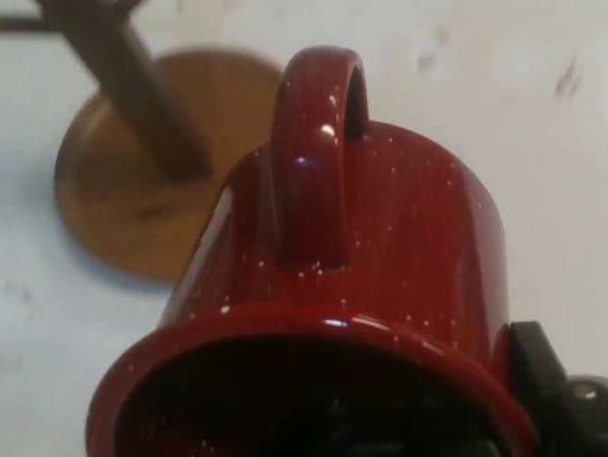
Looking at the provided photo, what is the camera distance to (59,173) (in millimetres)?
476

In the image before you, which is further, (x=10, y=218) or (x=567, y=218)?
(x=10, y=218)

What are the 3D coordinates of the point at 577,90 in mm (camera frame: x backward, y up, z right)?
(-452, 77, 152)

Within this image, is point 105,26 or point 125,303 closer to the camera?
point 105,26

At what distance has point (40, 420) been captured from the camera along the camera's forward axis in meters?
0.434

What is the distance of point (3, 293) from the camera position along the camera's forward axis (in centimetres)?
47.1

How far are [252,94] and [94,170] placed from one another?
99mm

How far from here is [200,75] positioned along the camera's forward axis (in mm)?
489

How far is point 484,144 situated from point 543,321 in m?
0.106

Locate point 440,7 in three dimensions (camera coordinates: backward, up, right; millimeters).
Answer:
(-493, 133, 82)

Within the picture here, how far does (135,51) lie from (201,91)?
122 mm

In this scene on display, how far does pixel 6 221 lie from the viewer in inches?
19.31

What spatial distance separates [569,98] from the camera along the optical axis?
1.479 feet

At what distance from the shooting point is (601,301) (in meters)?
0.400

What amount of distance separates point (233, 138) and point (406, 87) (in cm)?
10.4

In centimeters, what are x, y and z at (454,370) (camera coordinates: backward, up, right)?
(-13.6, -2.4, 2.5)

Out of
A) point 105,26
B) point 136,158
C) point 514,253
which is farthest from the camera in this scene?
point 136,158

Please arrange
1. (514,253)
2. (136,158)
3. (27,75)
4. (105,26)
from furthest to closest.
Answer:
1. (27,75)
2. (136,158)
3. (514,253)
4. (105,26)

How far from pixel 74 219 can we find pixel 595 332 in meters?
0.283

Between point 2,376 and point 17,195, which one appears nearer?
point 2,376

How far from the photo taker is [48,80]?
0.529 meters

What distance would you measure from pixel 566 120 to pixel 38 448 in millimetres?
326

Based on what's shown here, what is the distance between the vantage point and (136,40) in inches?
14.39
